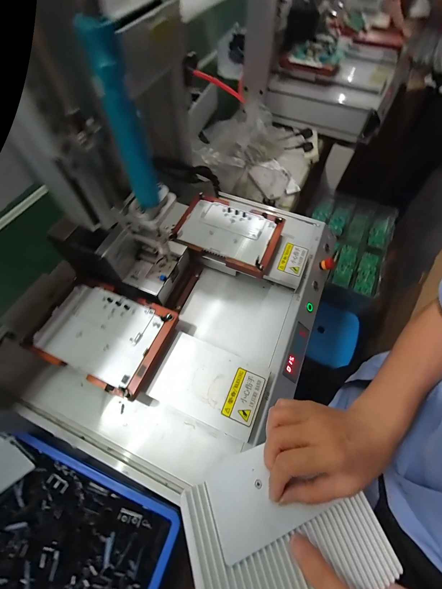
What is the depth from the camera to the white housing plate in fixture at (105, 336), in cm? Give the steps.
Edges: (53, 310), (143, 358)
Physical size parallel to the image plane ~ 17.7 cm
Apparent size = sqrt((143 - 53)**2 + (358 - 310)**2) = 102 px
Focal length ~ 250 px
Distance = focal length * physical size / apparent size = 250 * 17.7 / 102 = 43.4 cm
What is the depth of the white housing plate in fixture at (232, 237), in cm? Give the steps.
Edges: (186, 217), (268, 244)
Physical size parallel to the image plane ~ 19.0 cm
Apparent size = sqrt((268 - 186)**2 + (244 - 217)**2) = 86 px
Distance = focal length * physical size / apparent size = 250 * 19.0 / 86 = 55.2 cm
